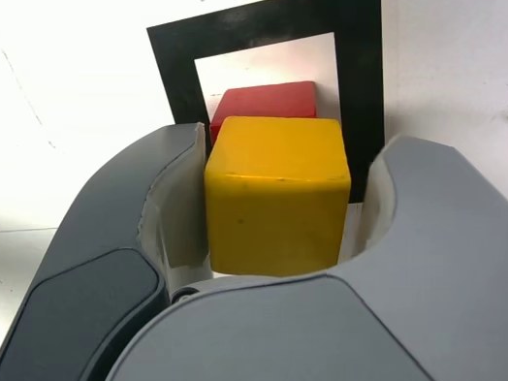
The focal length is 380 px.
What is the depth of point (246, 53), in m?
0.17
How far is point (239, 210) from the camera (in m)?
0.11
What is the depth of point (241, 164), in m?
0.11
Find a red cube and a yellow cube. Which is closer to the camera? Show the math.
Red cube: pixel (290, 99), depth ≈ 15.4 cm
Yellow cube: pixel (276, 172), depth ≈ 10.5 cm
Compare the depths: 10.5 < 15.4
Closer to the camera: yellow cube
